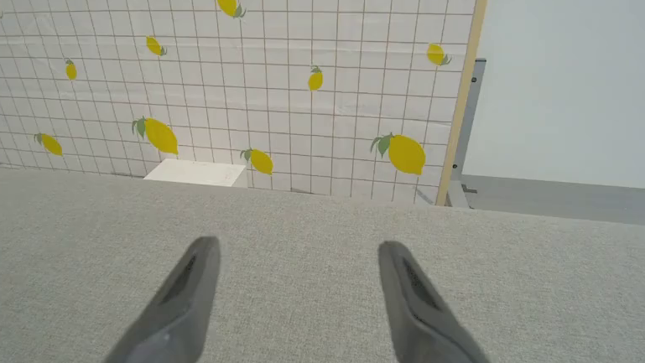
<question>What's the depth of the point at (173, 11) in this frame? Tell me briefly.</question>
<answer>33.7 inches from the camera.</answer>
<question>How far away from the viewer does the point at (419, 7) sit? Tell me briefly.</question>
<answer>It's about 31.0 inches away.</answer>
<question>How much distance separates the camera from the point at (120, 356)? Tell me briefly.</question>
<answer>2.6 inches, roughly.</answer>
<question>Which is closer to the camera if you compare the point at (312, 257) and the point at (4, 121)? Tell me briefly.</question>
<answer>The point at (312, 257), I think.</answer>
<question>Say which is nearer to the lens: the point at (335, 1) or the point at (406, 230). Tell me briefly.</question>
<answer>The point at (406, 230) is closer to the camera.</answer>
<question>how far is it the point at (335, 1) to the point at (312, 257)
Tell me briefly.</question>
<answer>roughly 24.1 inches</answer>
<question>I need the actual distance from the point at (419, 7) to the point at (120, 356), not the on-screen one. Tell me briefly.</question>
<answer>Around 32.5 inches, point to point.</answer>
